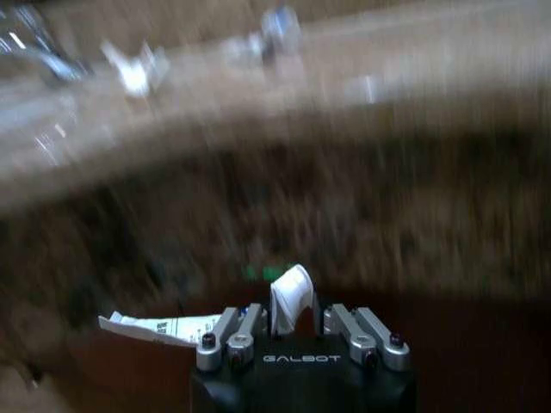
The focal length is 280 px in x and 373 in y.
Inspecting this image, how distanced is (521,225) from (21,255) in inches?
22.14

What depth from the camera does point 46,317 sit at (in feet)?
1.271

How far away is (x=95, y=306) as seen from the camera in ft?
1.293

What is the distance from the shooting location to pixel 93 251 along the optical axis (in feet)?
1.161

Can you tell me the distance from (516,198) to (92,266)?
0.497m

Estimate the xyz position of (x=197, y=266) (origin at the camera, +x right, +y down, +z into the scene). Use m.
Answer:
(-0.112, 0.055, 0.391)

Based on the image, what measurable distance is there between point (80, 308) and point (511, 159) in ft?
1.753

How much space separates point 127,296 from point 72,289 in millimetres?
67

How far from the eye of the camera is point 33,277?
348mm

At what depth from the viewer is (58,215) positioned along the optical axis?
0.318 m

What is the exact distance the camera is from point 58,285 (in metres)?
0.363

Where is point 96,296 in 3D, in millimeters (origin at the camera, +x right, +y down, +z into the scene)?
(-252, 86, 388)

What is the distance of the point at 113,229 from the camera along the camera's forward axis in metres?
0.347

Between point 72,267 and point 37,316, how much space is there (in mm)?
89

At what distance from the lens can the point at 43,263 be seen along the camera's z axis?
342 millimetres

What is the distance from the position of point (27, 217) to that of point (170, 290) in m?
0.174

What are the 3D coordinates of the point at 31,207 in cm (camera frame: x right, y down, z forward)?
(-27.0, -0.5, 30.5)

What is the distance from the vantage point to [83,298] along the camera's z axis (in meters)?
0.384
